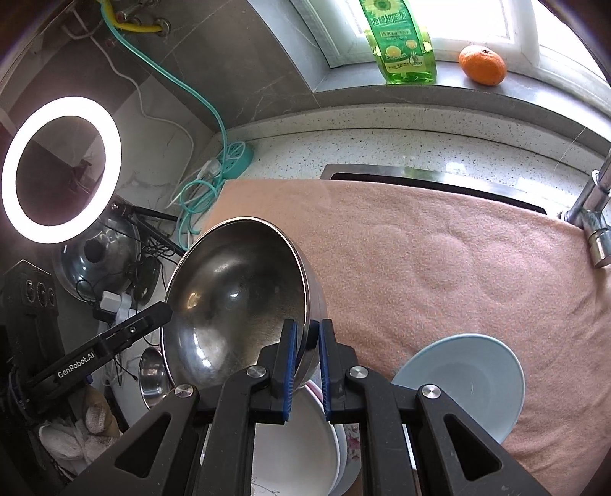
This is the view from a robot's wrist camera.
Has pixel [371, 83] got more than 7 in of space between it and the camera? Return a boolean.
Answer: True
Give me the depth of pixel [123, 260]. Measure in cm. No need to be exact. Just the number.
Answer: 54
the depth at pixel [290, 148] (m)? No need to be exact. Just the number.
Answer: 0.44
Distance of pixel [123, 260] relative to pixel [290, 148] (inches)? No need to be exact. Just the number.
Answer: 22
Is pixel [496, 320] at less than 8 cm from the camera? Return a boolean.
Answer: False
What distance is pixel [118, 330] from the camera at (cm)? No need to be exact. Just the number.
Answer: 13
